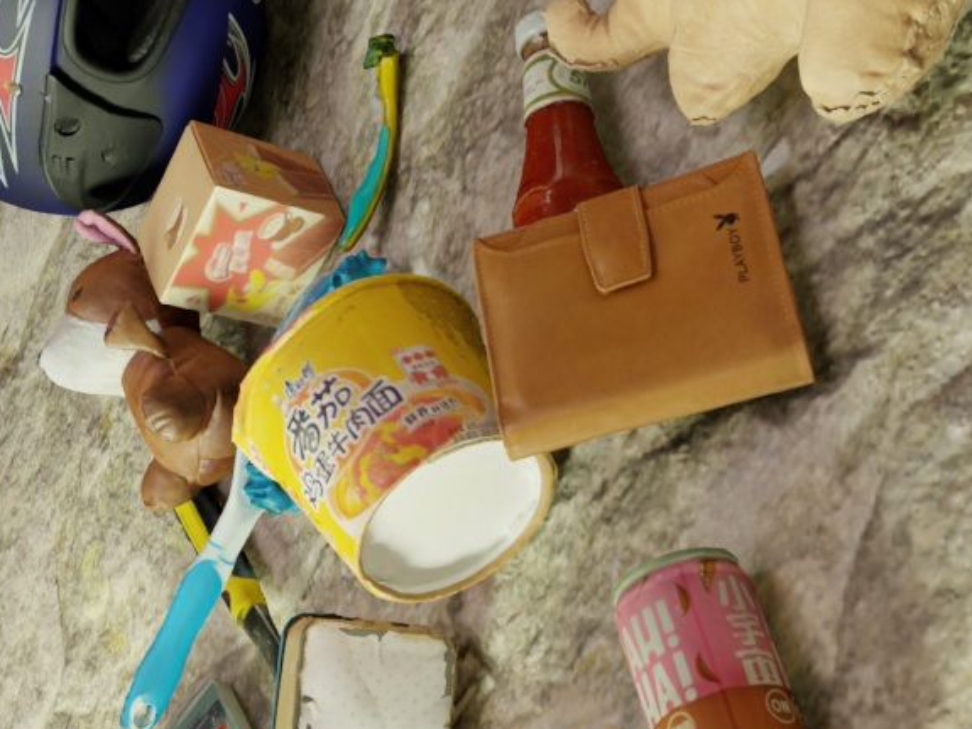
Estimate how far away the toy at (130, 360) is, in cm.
103.0
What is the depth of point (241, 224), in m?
0.962
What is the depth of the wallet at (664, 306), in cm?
65.6
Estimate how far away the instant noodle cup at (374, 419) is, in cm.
76.3
